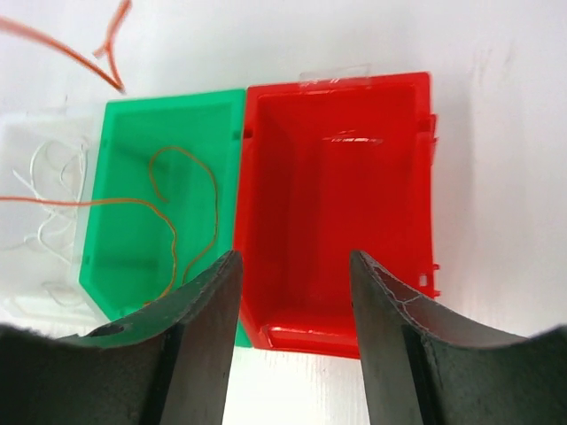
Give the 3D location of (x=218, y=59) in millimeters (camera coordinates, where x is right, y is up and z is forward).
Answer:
(-63, 149, 375)

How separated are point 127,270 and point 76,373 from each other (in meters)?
0.286

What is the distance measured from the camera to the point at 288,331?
0.257m

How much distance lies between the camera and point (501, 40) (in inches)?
11.37

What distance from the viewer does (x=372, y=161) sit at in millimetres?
304

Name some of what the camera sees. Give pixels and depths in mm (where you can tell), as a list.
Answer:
- clear bin (12, 124)
- red bin (336, 81): 244 mm
- green bin (174, 102): 283 mm

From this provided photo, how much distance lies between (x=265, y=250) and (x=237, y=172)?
0.058 m

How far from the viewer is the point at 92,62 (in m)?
0.431

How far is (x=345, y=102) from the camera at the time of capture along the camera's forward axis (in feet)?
0.832

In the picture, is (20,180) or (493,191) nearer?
(493,191)

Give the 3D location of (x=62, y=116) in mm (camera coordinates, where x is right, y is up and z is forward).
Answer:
(-182, 79, 320)

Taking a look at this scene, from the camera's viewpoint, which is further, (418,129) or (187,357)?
(418,129)

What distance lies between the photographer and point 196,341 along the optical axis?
0.082 meters

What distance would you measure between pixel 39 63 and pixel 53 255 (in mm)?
244

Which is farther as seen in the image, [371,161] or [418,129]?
[371,161]

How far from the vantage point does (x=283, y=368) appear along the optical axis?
0.300m

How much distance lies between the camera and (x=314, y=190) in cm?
31.5

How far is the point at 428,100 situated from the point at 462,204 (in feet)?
0.308
